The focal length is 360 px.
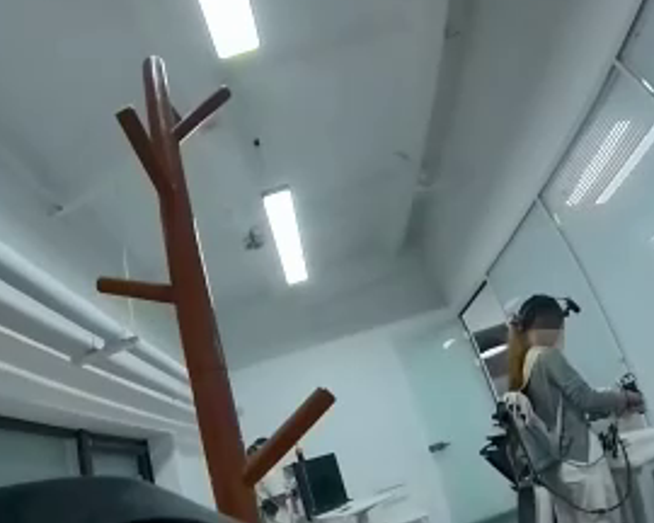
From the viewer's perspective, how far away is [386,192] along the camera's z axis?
4.061 metres

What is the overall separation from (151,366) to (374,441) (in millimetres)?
2715

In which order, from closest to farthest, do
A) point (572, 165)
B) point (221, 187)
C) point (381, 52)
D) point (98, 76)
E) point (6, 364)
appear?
point (6, 364)
point (98, 76)
point (572, 165)
point (381, 52)
point (221, 187)

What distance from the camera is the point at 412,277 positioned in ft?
16.269

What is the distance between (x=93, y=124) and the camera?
85.15 inches

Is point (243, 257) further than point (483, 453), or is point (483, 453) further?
point (243, 257)

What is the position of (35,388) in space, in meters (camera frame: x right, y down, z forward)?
(-1.561, 0.591, 1.494)

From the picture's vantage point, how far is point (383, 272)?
16.464ft

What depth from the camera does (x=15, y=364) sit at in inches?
55.63

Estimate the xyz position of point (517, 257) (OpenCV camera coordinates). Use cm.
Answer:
(166.8, -9.4, 321.6)

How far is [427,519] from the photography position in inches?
127.37

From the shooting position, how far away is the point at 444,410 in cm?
396.8

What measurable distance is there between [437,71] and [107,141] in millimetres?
2526

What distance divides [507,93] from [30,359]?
362.7 centimetres

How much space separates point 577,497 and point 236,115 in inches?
120.26

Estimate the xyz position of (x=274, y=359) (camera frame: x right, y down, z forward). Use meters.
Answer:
(-0.638, 1.206, 4.430)

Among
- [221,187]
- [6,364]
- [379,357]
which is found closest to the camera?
[6,364]

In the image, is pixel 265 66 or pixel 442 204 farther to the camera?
pixel 442 204

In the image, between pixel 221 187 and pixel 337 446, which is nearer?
pixel 221 187

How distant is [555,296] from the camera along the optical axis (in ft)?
9.045

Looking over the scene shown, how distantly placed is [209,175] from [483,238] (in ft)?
8.518

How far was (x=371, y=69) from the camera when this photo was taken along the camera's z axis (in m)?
2.811

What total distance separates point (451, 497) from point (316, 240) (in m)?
3.287
